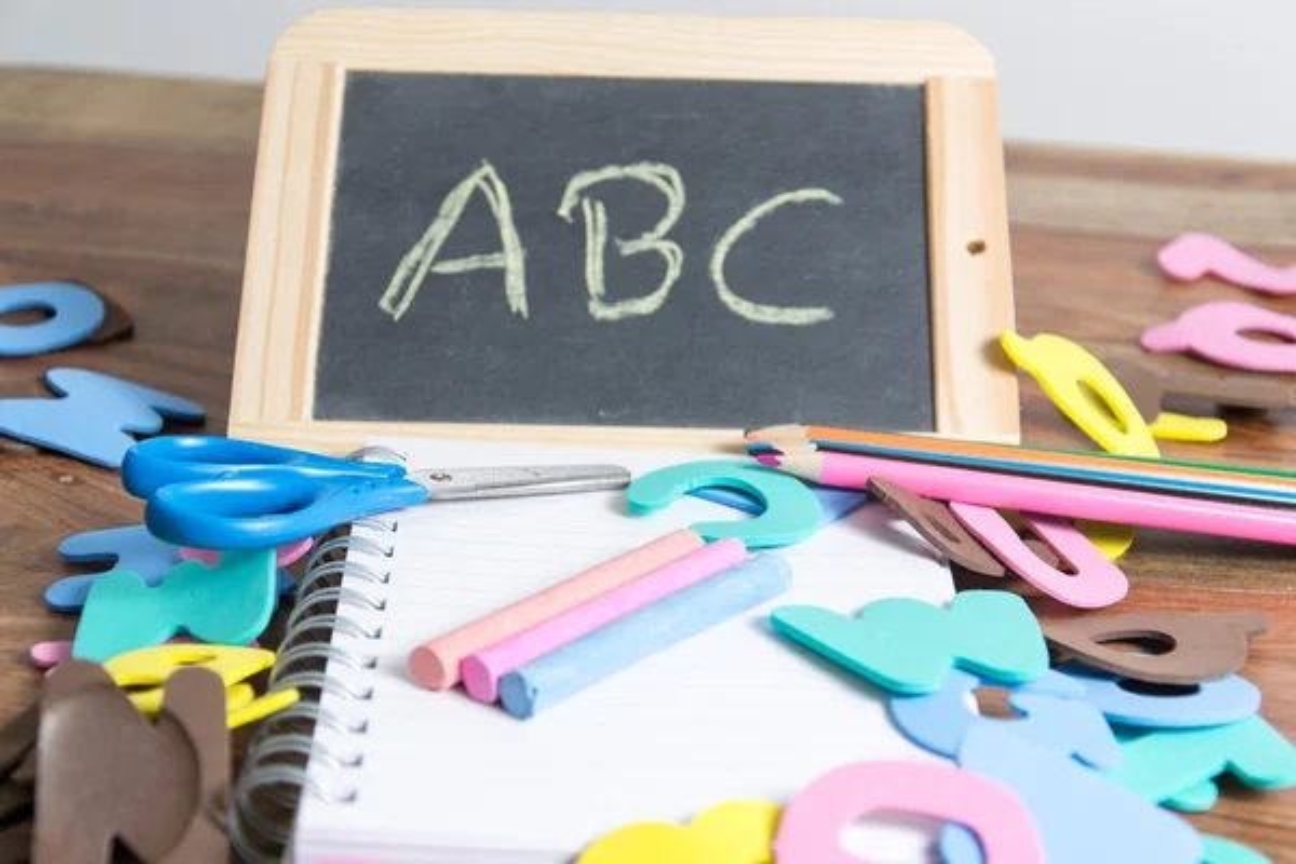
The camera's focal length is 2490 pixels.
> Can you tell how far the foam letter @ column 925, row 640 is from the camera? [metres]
0.569 metres or so.
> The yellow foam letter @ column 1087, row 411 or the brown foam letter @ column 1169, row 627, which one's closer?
The brown foam letter.
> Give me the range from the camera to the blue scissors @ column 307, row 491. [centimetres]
That's 60.1 centimetres.
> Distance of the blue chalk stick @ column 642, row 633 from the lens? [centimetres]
Roughly 55.8 centimetres.
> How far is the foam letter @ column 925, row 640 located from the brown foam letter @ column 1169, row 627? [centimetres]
Looks like 6.6 centimetres.
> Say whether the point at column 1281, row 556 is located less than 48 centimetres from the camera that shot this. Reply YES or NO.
NO
